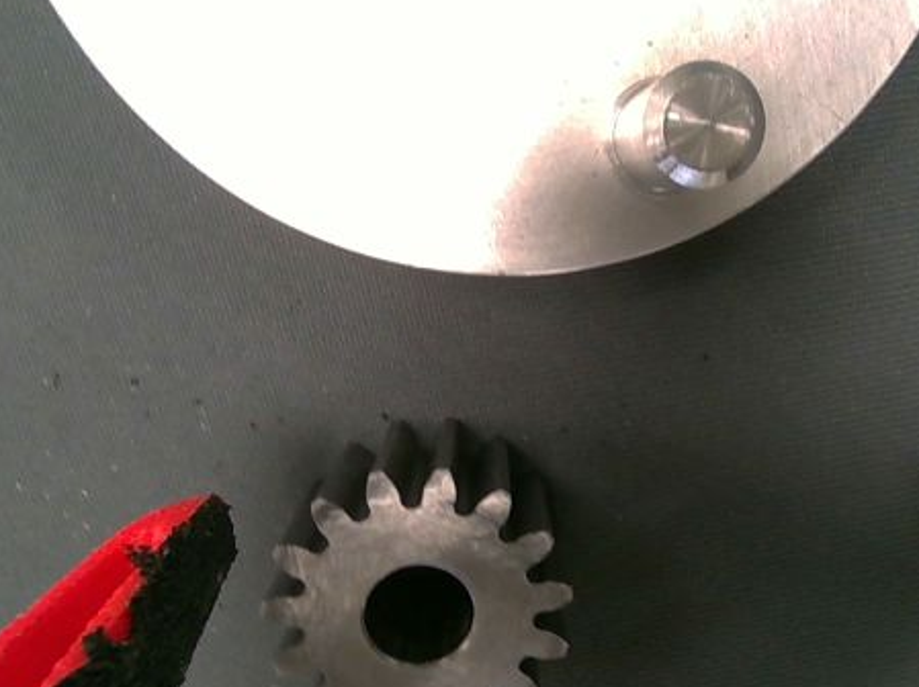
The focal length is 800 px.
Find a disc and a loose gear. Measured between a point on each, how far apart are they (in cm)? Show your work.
Disc: pixel (297, 97), depth ≈ 11.0 cm
Loose gear: pixel (420, 614), depth ≈ 11.6 cm
Offset in the image plane ≈ 7.5 cm
Depth offset = 11.6 − 11.0 = 0.6 cm
Total distance = √(offset in the image plane² + depth offset²) = √(7.5² + 0.6²) = 7.5 cm
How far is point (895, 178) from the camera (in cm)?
12.5
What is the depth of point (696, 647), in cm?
13.9
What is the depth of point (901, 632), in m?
0.142
